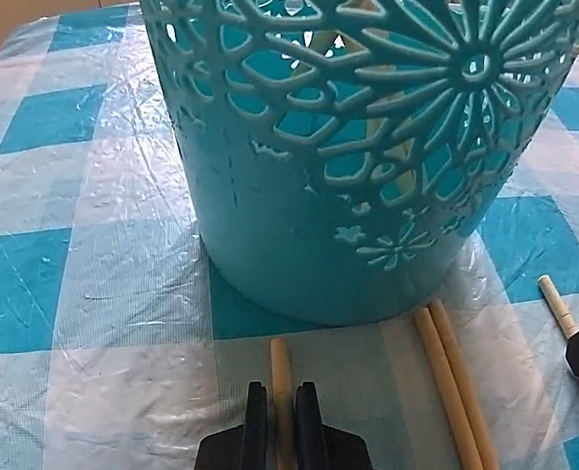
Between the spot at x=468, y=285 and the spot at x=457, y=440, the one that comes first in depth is the spot at x=457, y=440.
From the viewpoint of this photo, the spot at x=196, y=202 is 13.3 cm away.
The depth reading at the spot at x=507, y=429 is 12.0 cm.
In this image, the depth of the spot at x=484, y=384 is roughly 13.1 cm.
